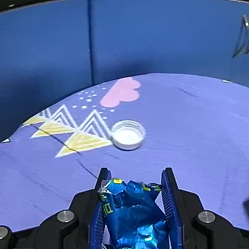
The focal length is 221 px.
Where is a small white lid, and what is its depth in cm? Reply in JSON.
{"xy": [128, 136], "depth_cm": 26.5}
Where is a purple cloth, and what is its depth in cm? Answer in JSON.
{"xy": [208, 123], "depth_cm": 30.5}
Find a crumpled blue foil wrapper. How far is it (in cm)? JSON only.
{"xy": [134, 226], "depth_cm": 8.4}
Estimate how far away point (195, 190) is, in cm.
22.5
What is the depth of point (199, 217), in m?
0.075
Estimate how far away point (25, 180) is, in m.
0.214
